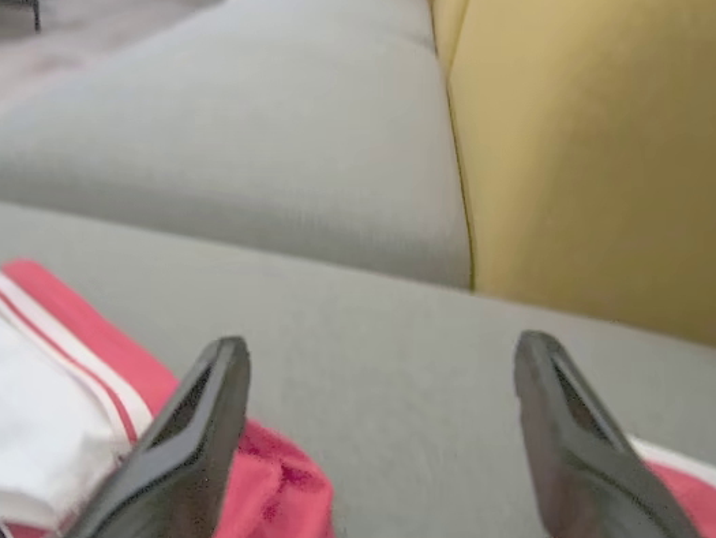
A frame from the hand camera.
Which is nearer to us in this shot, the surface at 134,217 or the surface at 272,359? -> the surface at 272,359
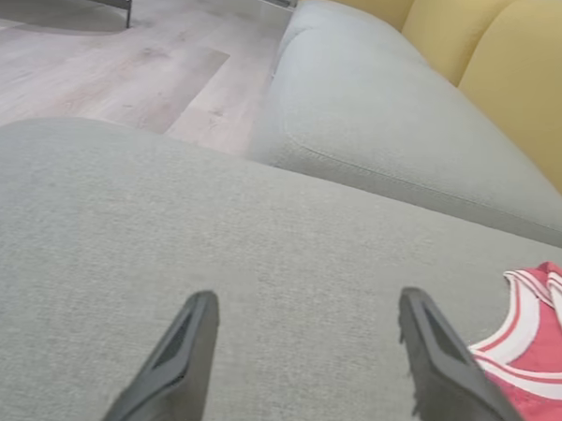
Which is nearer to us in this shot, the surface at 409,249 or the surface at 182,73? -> the surface at 409,249
